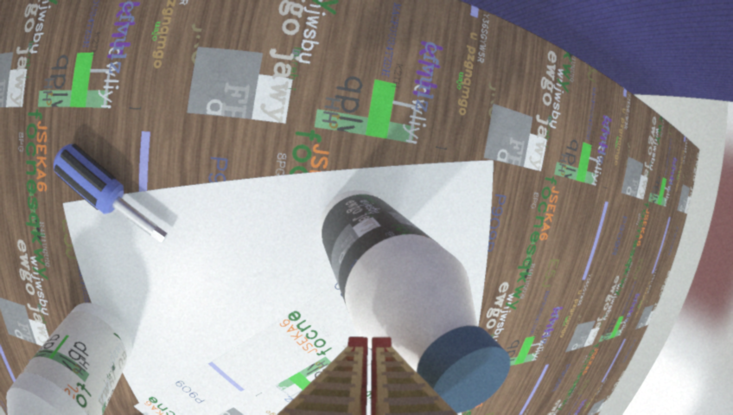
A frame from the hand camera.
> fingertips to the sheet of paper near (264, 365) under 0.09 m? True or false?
false
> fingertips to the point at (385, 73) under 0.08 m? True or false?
false
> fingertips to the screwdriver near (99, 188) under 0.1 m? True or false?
false
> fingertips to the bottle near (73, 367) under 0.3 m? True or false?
true
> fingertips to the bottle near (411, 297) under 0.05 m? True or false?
true
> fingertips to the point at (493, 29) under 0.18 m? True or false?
false
